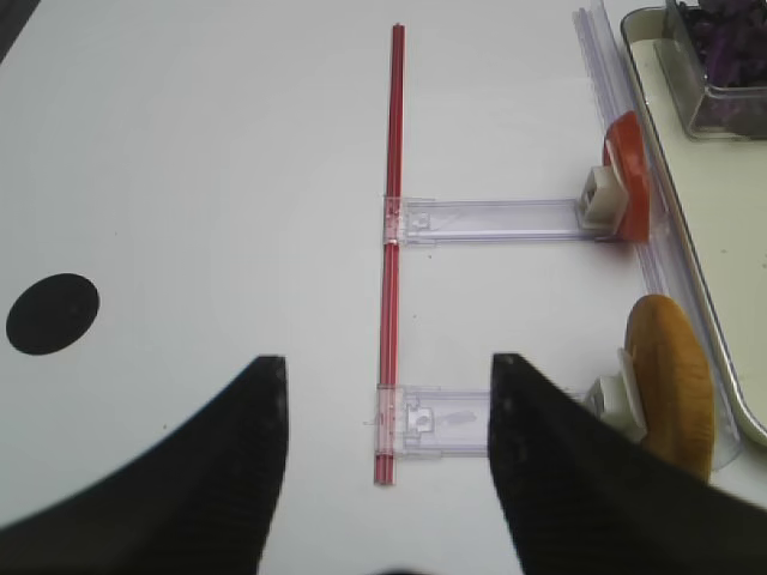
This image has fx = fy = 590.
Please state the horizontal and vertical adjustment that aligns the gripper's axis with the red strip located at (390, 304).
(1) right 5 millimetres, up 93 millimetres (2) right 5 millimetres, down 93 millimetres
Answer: 2
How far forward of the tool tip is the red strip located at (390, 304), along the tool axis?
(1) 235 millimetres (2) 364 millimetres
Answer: 1
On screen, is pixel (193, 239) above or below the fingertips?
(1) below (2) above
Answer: 2
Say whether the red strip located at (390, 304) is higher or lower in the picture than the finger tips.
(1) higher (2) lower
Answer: 1
